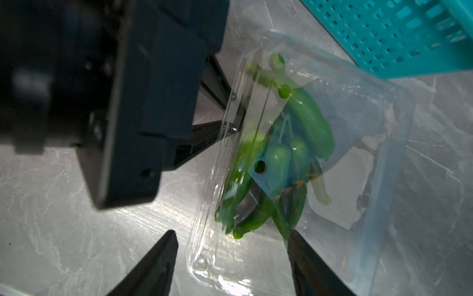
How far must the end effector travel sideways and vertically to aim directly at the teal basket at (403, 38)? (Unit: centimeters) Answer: The in-plane displacement between the gripper axis and the teal basket amounts to 14.2 cm right and 10.0 cm up.
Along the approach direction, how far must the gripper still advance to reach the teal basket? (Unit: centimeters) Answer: The axial distance from the jaws to the teal basket is 9.9 cm.
